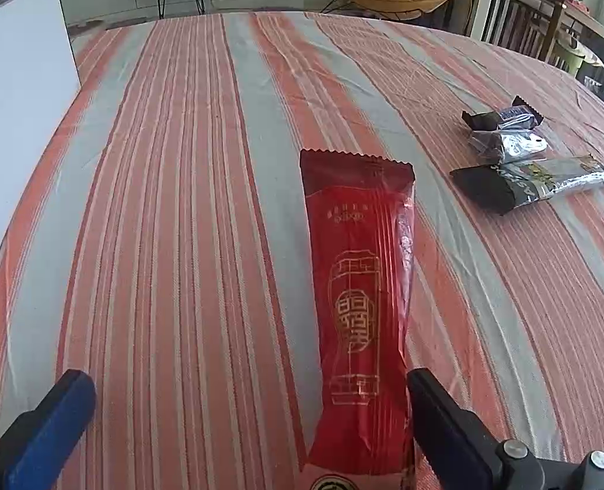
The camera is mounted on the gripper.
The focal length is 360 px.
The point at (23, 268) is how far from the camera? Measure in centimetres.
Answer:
12.4 cm.
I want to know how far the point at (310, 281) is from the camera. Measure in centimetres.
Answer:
13.9 cm.
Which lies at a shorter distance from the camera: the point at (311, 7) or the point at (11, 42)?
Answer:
The point at (11, 42).
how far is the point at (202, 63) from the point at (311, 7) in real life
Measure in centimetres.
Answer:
255.7 cm.
